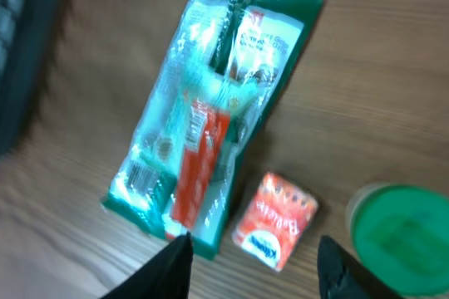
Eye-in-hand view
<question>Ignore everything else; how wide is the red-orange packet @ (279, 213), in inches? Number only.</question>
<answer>2.1</answer>
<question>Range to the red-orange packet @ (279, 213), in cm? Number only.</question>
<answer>23.6</answer>
